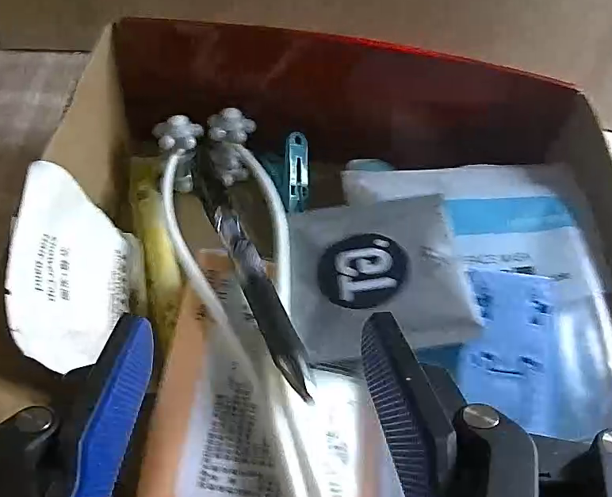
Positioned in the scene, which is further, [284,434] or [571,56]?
[571,56]

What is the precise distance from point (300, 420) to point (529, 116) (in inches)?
7.56

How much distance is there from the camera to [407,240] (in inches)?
7.98

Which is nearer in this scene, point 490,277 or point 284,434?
point 284,434

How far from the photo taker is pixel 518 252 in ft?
0.647

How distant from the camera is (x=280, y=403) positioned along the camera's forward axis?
0.161 metres

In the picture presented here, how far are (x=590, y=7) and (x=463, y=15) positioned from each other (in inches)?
3.80

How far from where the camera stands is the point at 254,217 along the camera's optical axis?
21.9cm

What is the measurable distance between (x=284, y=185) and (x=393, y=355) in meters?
0.148

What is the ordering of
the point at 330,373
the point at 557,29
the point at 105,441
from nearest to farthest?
the point at 105,441, the point at 330,373, the point at 557,29

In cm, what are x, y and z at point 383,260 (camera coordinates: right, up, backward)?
(3.2, -0.5, -19.8)

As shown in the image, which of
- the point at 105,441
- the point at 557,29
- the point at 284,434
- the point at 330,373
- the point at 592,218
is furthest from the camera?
the point at 557,29

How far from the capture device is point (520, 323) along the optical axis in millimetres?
178

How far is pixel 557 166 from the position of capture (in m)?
0.234

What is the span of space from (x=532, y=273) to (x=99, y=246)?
180mm

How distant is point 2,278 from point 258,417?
0.326ft

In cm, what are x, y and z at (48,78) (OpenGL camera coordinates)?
(-17.8, 11.6, -28.9)

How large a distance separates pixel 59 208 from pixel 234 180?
0.089 meters

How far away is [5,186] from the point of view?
9.79 inches

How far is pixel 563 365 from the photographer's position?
0.167 m

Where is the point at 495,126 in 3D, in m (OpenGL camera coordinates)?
(0.104, 0.063, -0.244)

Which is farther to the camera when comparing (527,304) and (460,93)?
(460,93)

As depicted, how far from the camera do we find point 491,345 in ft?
0.575
